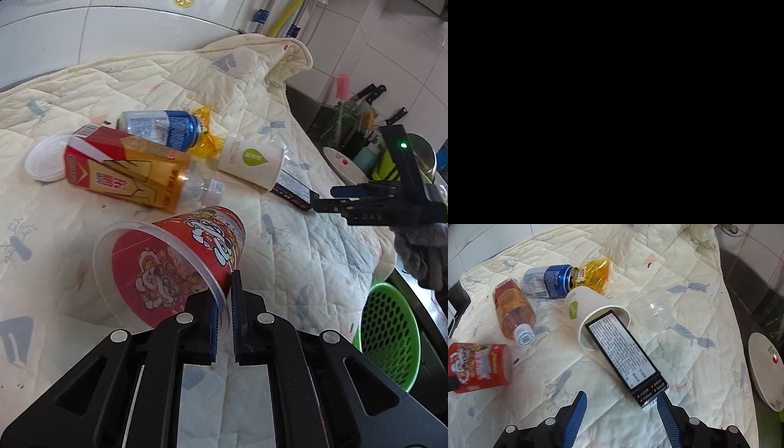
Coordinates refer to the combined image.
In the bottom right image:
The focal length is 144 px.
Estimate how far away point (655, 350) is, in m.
0.201
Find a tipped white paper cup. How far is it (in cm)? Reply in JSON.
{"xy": [589, 311], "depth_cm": 14.3}
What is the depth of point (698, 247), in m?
0.205
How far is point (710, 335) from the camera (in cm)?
21.2
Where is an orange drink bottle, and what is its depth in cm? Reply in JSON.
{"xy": [512, 311], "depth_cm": 15.9}
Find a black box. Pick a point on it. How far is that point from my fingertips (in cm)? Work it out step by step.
Where the fingertips would meet: at (621, 397), depth ≈ 12.9 cm
Black box: at (623, 359), depth ≈ 16.9 cm
Ahead = object depth − fingertip depth = 16.9 − 12.9 = 4.0 cm
Right of the fingertips ≈ 0.2 cm
Down from the fingertips ≈ -3.4 cm
Total distance = √(ahead² + right² + down²) = √(4.0² + 0.2² + (-3.4)²) = 5.3 cm
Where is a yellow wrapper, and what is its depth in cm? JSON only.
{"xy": [595, 271], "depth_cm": 23.1}
